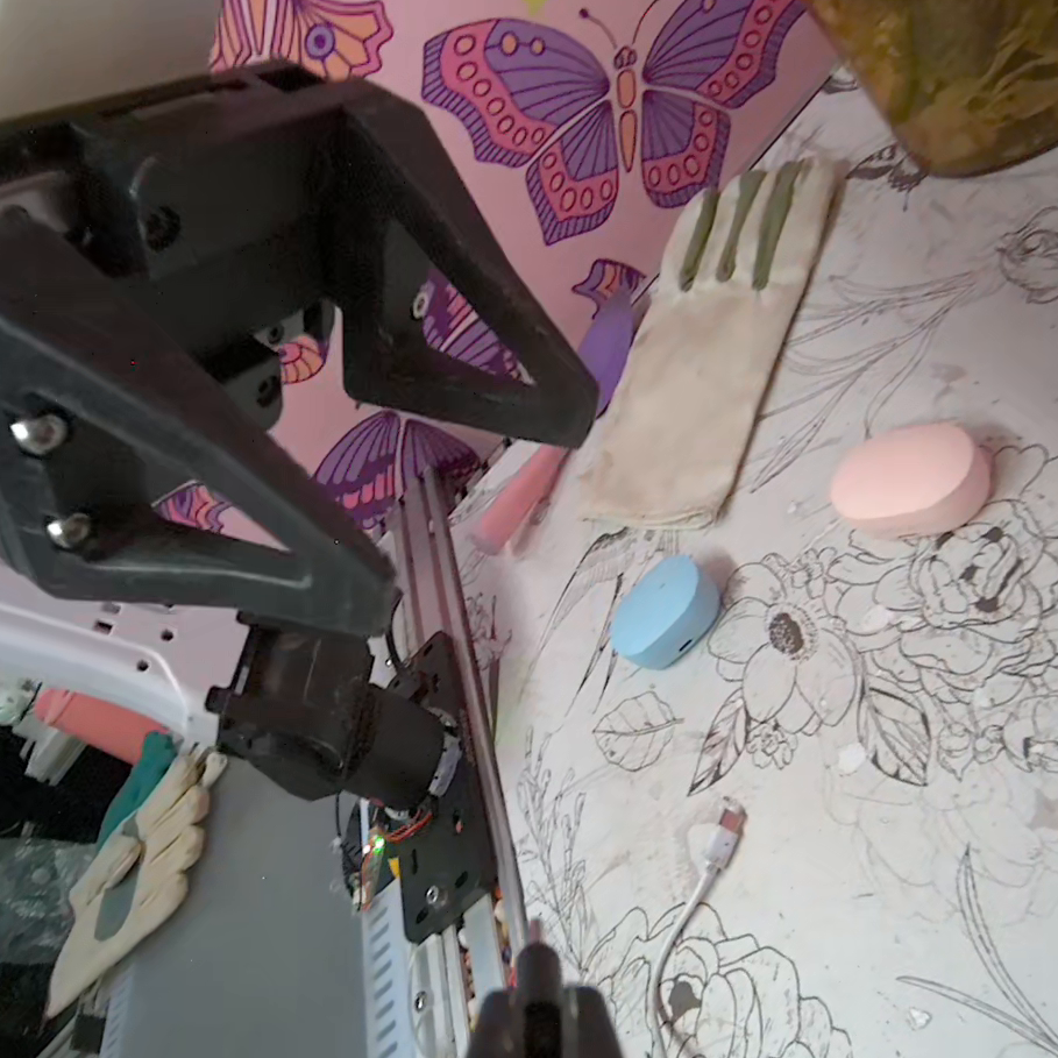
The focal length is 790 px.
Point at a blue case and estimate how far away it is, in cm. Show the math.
Pixel: (665, 611)
Edges: (619, 656), (710, 572)
Size in the image = √((710 - 619)² + (656 - 572)²) = 124 px
Real size ≈ 6.0 cm
Distance from the camera = focal length · real size / size in the image = 790 · 6.0 / 124 = 38.2 cm
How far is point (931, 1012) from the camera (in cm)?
25.5
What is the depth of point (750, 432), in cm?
43.9
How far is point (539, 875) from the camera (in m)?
0.410
